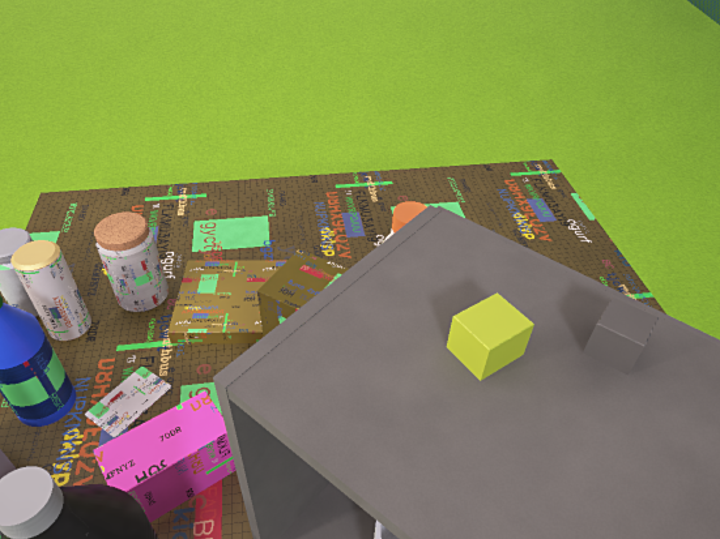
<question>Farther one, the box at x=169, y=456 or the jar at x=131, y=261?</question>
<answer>The jar</answer>
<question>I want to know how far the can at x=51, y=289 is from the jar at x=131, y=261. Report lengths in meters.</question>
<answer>Approximately 0.095 m</answer>
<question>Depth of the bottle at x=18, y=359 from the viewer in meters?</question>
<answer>Approximately 0.573 m</answer>
